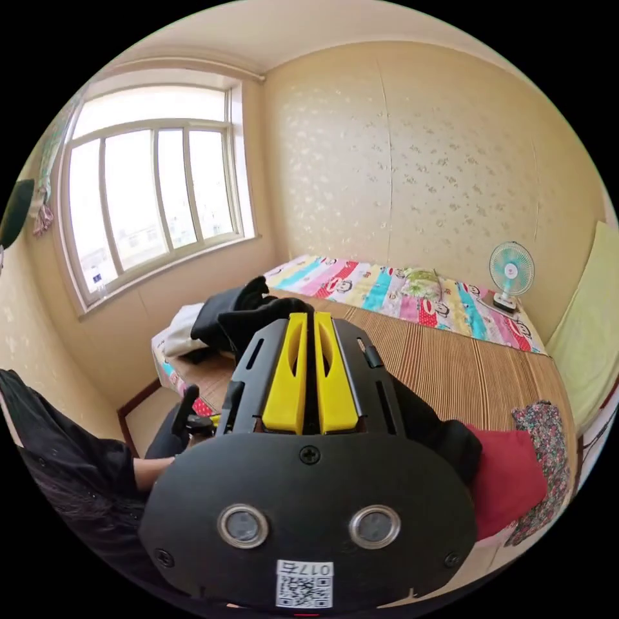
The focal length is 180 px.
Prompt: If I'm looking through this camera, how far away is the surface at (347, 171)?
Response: 1255 mm

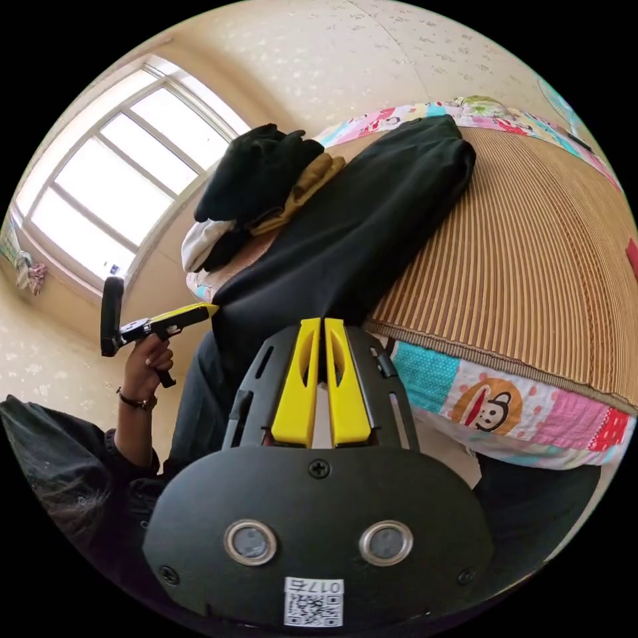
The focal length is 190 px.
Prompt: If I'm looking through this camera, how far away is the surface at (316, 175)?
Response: 385 mm

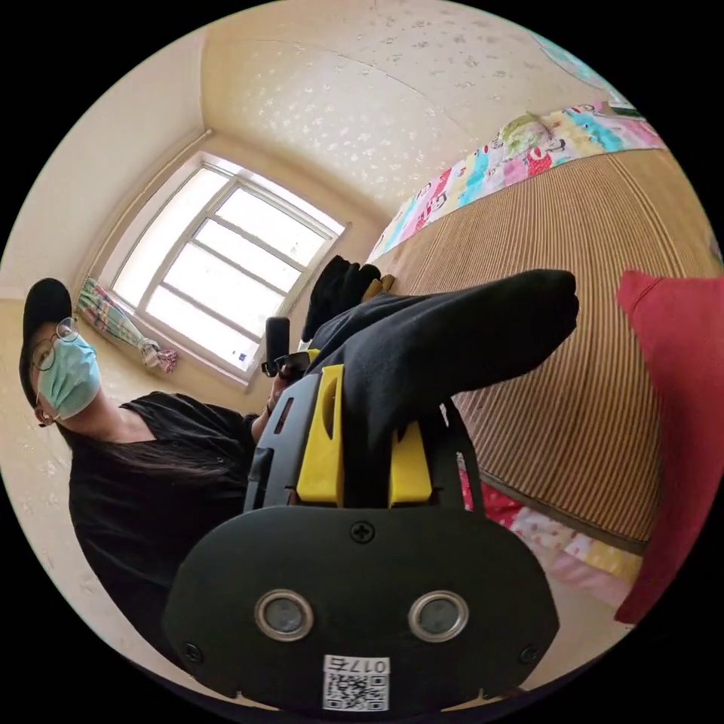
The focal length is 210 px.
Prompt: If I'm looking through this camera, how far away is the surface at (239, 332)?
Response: 1742 mm

